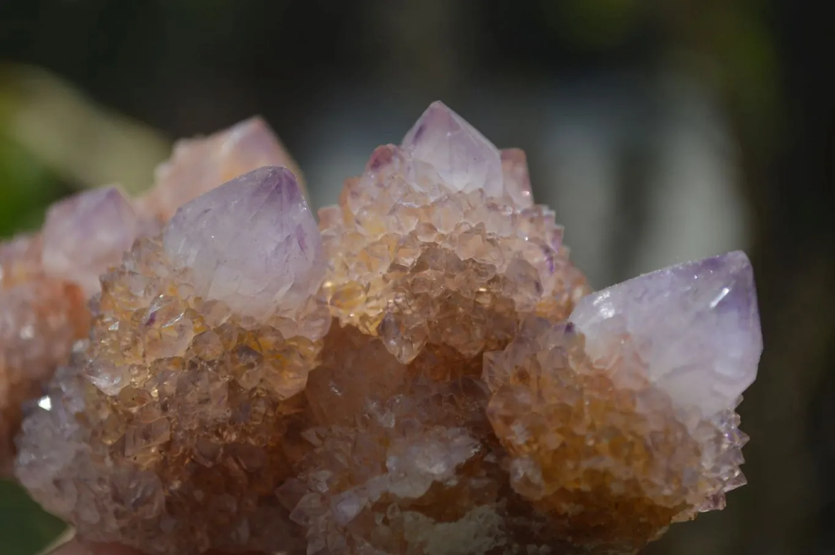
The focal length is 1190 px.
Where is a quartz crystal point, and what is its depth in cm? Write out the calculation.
Location: (631, 402)
Opposite edges: (539, 507), (749, 264)
Apparent size = √((749 − 539)² + (507 − 264)²) = 321 px
Physical size ≈ 2.9 cm
Distance from the camera = focal length × physical size ÷ apparent size = 1190 × 2.9 ÷ 321 = 10.8 cm
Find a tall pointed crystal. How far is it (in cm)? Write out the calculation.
Location: (683, 328)
Opposite edges: (576, 306), (761, 345)
Apparent size = √((761 − 576)² + (345 − 306)²) = 189 px
Physical size ≈ 1.7 cm
Distance from the camera = focal length × physical size ÷ apparent size = 1190 × 1.7 ÷ 189 = 10.7 cm
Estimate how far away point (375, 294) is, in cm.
11.7
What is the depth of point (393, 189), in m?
0.118
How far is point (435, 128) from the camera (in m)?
0.120
